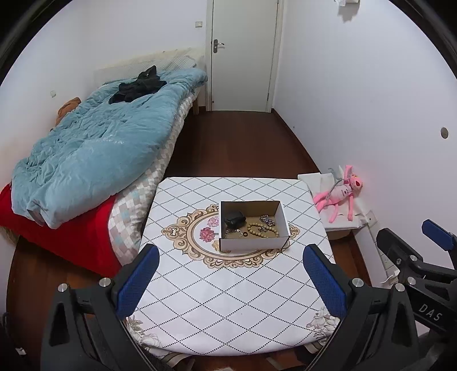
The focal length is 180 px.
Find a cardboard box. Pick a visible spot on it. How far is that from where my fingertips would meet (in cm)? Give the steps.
Where the fingertips would meet: pixel (229, 239), depth ≈ 13.1 cm
Cardboard box: pixel (230, 242), depth ≈ 40.9 cm
Ahead = object depth − fingertip depth = 40.9 − 13.1 = 27.8 cm
Right of the fingertips ≈ 0.3 cm
Down from the fingertips ≈ 8.2 cm
Distance = √(ahead² + right² + down²) = √(27.8² + 0.3² + 8.2²) = 29.0 cm
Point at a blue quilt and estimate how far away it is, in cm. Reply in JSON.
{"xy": [102, 146], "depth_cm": 47.4}
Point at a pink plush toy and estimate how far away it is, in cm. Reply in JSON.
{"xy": [353, 184], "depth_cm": 78.4}
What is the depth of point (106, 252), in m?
0.434
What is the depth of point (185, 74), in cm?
134.4
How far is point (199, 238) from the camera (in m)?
0.465
